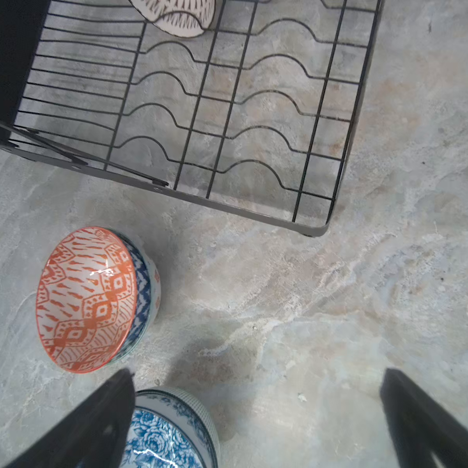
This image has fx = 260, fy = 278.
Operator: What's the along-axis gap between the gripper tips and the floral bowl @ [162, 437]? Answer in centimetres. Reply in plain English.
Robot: 4.5 centimeters in the pointing direction.
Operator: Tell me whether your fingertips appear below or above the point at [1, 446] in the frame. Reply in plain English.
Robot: The fingertips appear above the point at [1, 446] in the frame.
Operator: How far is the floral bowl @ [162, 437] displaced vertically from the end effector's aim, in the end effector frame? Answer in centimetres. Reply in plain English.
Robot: 11.9 centimeters down in the wrist view.
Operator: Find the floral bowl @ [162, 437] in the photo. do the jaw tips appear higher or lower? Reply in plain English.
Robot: The jaw tips are higher in the photo.
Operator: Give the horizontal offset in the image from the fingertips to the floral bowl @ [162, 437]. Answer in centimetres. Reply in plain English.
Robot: I'd say 7.2 centimeters left.
